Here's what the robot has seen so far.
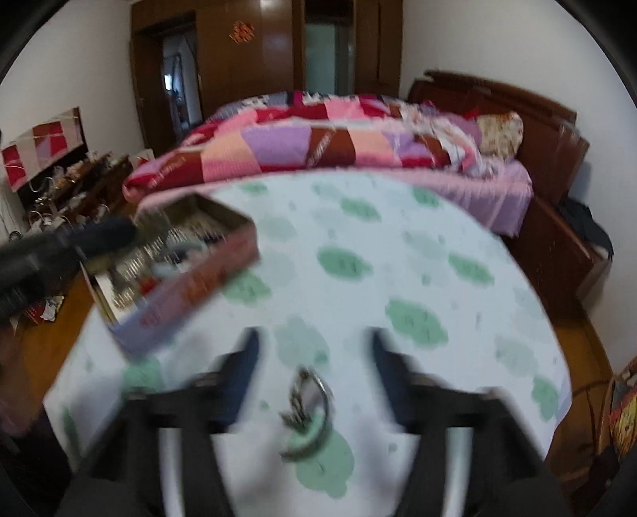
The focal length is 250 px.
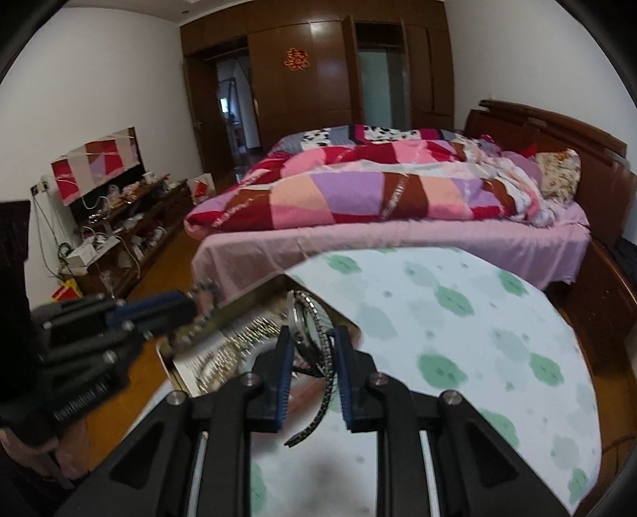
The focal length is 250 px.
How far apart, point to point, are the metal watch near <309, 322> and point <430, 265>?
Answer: Approximately 33.5 centimetres
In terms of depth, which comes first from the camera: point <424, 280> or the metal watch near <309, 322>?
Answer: The metal watch near <309, 322>
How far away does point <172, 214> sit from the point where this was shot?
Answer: Approximately 190.2 centimetres
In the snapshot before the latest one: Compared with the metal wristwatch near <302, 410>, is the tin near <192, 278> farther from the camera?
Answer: Yes
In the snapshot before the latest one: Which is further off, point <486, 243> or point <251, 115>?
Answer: Point <251, 115>
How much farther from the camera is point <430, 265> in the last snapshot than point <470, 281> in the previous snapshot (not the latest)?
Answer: 12.7 centimetres
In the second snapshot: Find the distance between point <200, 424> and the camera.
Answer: Approximately 6.1 centimetres
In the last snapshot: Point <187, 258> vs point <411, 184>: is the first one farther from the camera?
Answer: Yes
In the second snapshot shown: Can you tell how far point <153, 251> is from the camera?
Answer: Approximately 162.5 centimetres
